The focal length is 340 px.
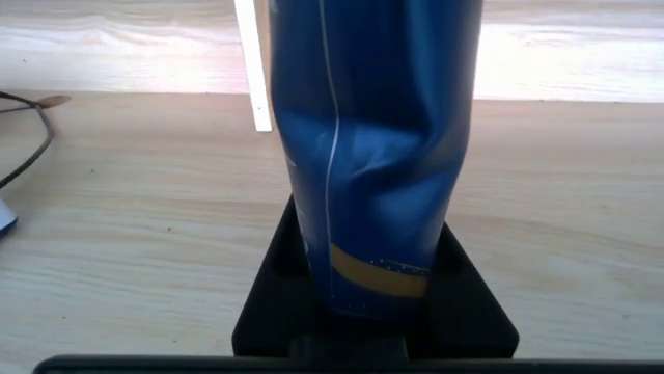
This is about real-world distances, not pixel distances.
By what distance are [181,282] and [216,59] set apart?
0.321 m

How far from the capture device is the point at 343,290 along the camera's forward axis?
0.222ft

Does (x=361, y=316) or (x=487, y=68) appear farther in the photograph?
(x=487, y=68)

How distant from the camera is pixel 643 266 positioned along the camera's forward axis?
225mm

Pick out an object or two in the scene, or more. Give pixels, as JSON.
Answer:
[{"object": "blue tube", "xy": [379, 156]}]

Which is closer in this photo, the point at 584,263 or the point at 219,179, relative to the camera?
the point at 584,263

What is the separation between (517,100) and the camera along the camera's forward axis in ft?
1.327

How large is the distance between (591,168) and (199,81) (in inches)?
18.44

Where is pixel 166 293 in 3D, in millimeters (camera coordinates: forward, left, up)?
(223, 106, -70)

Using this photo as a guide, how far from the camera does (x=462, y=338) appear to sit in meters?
0.067

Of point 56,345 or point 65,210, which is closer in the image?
point 56,345

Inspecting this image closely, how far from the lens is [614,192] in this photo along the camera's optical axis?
27.9cm

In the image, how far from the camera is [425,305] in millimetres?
74

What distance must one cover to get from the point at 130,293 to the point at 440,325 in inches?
8.75

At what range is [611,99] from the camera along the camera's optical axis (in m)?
0.382

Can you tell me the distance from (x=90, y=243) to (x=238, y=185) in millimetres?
121

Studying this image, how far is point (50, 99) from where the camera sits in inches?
19.39

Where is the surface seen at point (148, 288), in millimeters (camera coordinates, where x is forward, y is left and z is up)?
(226, 119, -68)
